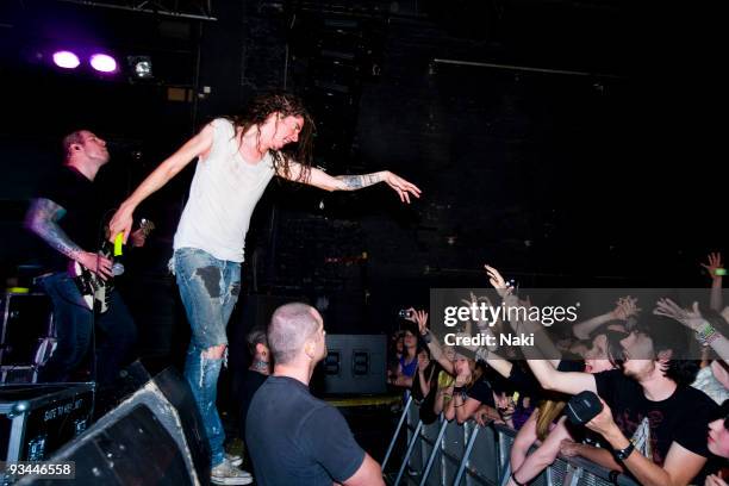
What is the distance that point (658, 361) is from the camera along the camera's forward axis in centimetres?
263

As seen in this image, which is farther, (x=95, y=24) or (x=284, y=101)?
(x=95, y=24)

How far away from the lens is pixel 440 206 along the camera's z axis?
6809 millimetres

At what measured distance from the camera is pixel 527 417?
3752 millimetres

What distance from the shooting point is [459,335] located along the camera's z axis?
5258mm

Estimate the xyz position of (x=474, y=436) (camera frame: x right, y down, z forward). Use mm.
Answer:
(762, 1339, 3600)

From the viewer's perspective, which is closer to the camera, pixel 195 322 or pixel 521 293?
pixel 195 322

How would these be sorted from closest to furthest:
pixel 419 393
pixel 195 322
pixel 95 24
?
pixel 195 322
pixel 419 393
pixel 95 24

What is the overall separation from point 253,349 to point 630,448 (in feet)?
7.81

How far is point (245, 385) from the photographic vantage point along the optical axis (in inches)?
126

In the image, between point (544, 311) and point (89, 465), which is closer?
point (89, 465)

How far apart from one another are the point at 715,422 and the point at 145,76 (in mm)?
5933

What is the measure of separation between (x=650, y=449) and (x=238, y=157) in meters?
2.38

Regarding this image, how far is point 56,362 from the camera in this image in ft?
9.14

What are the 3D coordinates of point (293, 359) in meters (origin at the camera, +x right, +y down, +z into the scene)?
(-0.29, 0.47, 2.12)

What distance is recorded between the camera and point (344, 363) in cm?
508

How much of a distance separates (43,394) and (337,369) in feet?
11.4

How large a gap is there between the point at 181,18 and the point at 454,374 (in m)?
4.97

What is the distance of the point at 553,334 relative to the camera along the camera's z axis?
249 inches

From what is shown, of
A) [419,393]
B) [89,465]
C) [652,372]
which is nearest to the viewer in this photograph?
[89,465]

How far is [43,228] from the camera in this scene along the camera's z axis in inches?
113

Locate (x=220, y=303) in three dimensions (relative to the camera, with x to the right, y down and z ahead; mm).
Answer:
(-625, 262, 2266)

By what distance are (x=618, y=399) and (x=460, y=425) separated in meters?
1.37
